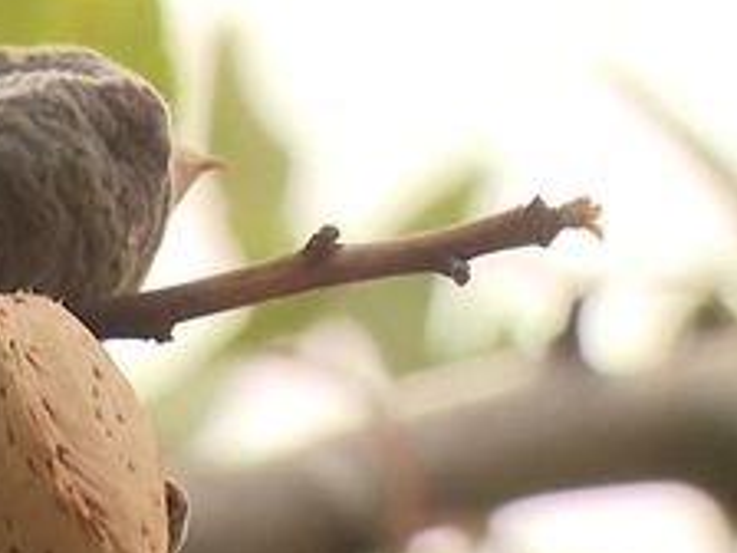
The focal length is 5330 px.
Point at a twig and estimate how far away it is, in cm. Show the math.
Pixel: (337, 271)
Edges: (87, 317), (593, 212)
Size in the image = sqrt((593 - 87)^2 + (317 - 212)^2) = 517 px
Actual size ≈ 3.6 cm
Distance from the camera = focal length * actual size / size in the image = 5330 * 3.6 / 517 = 37.1 cm
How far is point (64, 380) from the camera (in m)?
0.37
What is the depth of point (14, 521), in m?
0.37
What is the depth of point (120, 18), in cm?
54.0
